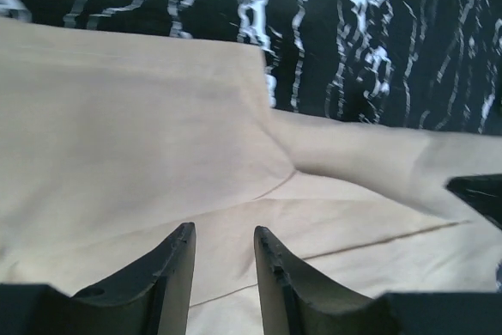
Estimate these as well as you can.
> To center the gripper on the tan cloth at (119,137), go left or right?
left
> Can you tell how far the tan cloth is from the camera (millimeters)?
220
